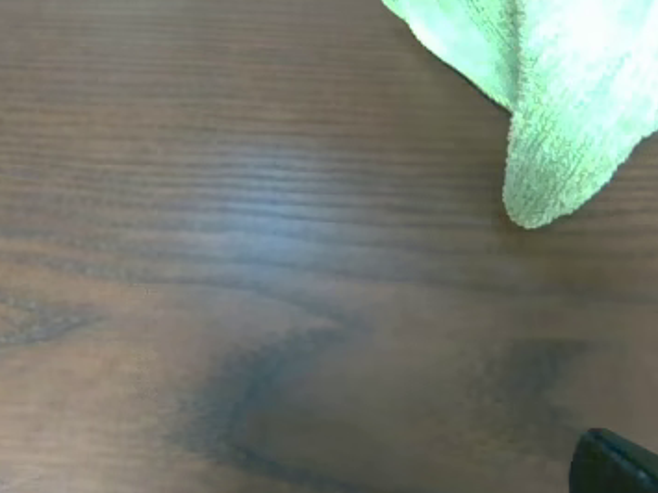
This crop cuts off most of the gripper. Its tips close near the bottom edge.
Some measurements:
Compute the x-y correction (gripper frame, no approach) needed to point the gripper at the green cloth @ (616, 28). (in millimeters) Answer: 105 millimeters to the right, then 59 millimeters up.
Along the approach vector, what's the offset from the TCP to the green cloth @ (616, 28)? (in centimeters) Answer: About 12.4 centimeters.
